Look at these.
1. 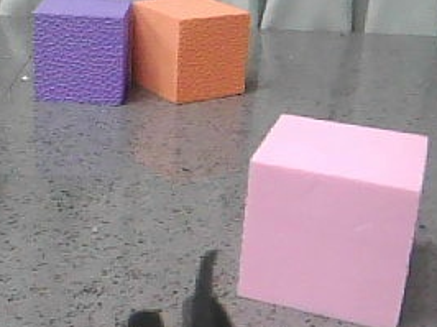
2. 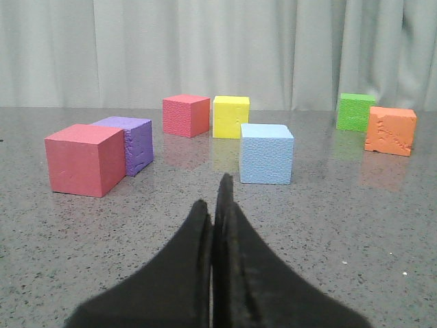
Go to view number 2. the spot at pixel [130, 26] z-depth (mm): 706
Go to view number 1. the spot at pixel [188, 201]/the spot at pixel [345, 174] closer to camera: spot at pixel [345, 174]
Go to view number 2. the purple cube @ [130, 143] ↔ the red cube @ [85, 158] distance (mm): 64
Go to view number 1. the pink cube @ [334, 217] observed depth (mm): 302
